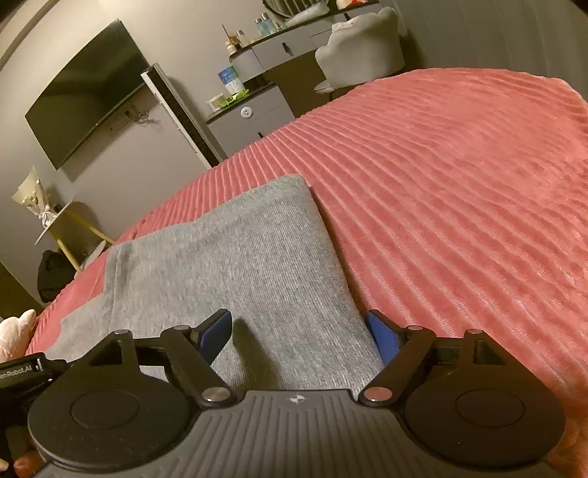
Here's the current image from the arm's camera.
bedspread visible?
Yes.
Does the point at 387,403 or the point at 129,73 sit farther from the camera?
The point at 129,73.
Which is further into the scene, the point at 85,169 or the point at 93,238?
The point at 93,238.
